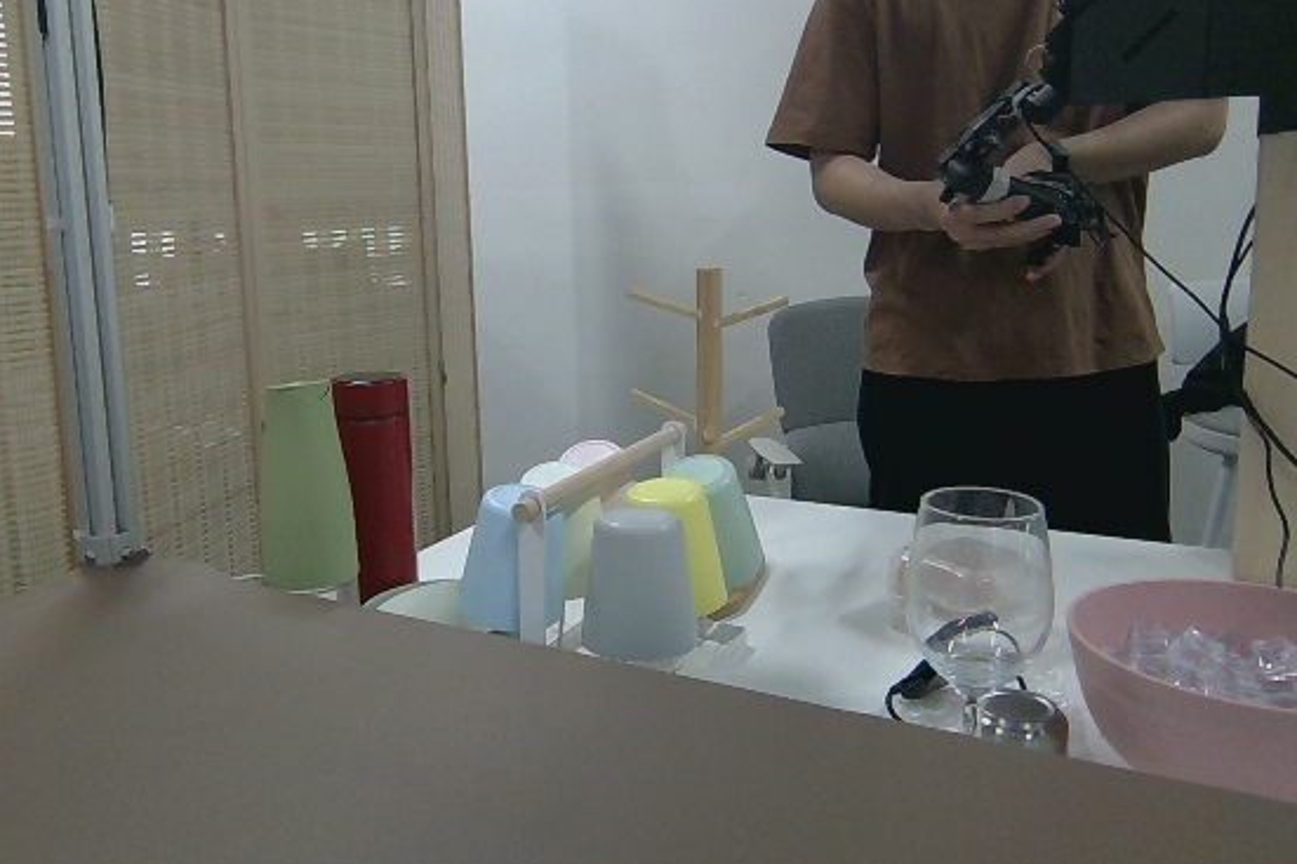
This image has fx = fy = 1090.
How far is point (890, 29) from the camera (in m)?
1.347
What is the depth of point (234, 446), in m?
1.648
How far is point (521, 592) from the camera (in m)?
0.715
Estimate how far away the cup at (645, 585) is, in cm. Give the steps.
Physical size ≈ 6.2 cm
Edge pixels: (589, 585), (688, 585)
Apparent size = 688 - 589 = 99 px
Depth = focal length * physical size / apparent size = 1090 * 6.2 / 99 = 68.3 cm
